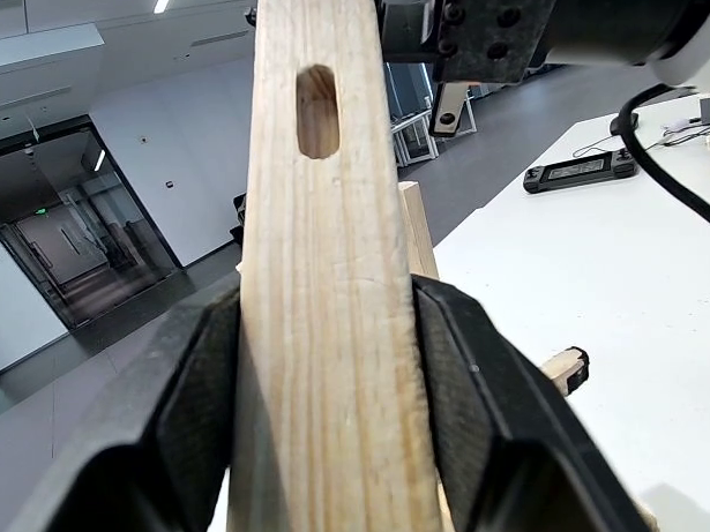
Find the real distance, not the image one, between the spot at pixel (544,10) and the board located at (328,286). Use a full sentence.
The segment joining the spot at pixel (544,10) and the board located at (328,286) has a length of 12.1cm.
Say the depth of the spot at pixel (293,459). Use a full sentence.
The distance between the lens and the spot at pixel (293,459) is 6.7cm.
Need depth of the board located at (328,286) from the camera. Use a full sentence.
The camera sees the board located at (328,286) at a depth of 7.8cm.
